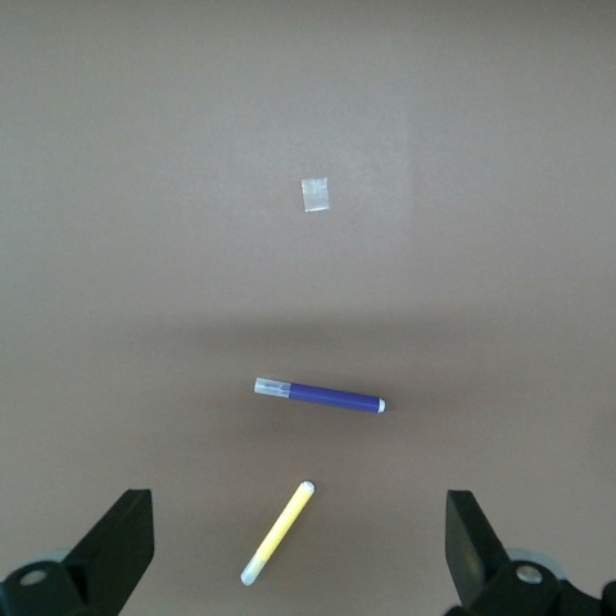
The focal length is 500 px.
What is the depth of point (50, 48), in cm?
46.2
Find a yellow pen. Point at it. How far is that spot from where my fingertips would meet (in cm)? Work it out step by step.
Where the fingertips would meet: pixel (300, 501), depth ≈ 16.4 cm
Yellow pen: pixel (276, 531), depth ≈ 52.7 cm
Ahead = object depth − fingertip depth = 52.7 − 16.4 = 36.3 cm
Right of the fingertips ≈ -4.8 cm
Down from the fingertips ≈ 17.0 cm
Total distance = √(ahead² + right² + down²) = √(36.3² + (-4.8)² + 17.0²) = 40.4 cm
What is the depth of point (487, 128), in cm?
47.4
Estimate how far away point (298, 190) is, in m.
0.483
